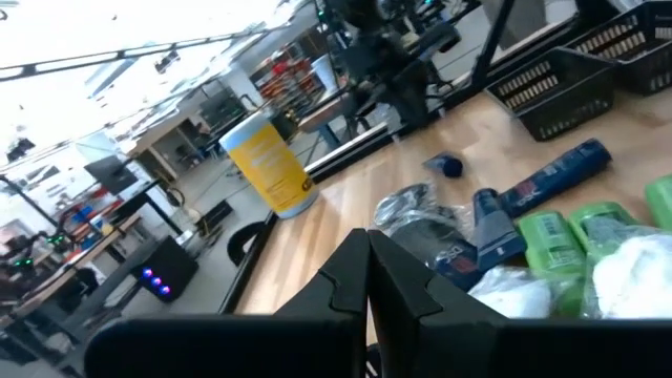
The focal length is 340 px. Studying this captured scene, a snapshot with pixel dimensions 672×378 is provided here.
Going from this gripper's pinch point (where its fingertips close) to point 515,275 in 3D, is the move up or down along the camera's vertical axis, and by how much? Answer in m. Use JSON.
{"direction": "down", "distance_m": 0.046}

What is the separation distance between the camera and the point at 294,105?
5.478 metres

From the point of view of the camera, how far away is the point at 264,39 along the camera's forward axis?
17.056 ft

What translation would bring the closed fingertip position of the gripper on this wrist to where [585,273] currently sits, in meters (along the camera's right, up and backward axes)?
(0.154, -0.035, -0.114)

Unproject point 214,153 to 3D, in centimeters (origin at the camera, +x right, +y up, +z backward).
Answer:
(-197.4, 61.5, -542.0)

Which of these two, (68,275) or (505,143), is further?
(68,275)

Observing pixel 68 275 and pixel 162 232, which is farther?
pixel 162 232

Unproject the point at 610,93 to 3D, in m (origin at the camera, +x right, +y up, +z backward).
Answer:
(0.310, 0.112, -0.383)

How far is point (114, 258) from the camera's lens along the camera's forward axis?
3541 mm

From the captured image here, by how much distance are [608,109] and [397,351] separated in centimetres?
46.7

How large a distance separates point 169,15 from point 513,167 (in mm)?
5564

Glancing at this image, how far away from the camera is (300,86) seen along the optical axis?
5413 millimetres

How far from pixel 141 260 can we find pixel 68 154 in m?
2.009

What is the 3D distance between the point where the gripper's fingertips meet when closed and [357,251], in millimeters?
24

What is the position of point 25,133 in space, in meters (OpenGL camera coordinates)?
(-3.671, 0.687, -3.953)

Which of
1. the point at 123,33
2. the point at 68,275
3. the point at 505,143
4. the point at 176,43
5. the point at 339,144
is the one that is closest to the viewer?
the point at 505,143

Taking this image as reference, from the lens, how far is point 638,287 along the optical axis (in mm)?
179

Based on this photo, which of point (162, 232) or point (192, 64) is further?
point (192, 64)

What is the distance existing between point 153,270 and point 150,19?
342.7 centimetres

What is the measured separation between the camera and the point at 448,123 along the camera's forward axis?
2.145ft

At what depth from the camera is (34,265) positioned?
10.218 ft

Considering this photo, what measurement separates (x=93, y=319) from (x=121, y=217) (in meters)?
1.033

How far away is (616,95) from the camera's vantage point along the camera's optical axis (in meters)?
0.413

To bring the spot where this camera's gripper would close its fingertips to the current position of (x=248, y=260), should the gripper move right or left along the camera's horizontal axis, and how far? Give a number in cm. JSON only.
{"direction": "left", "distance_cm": 17.8}

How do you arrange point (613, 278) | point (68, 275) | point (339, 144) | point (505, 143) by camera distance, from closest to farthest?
point (613, 278), point (505, 143), point (339, 144), point (68, 275)

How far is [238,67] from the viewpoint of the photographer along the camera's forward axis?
5.248 metres

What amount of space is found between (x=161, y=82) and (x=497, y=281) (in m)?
5.743
